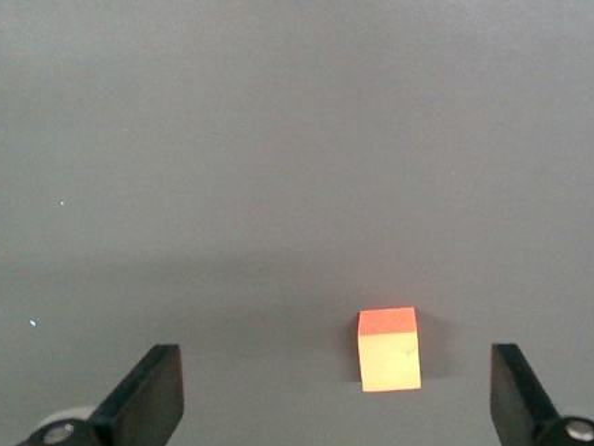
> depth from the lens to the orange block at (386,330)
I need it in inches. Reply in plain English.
In this image, the depth of the orange block at (386,330) is roughly 21.2in.
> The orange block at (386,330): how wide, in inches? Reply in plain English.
The orange block at (386,330) measures 2.3in across.
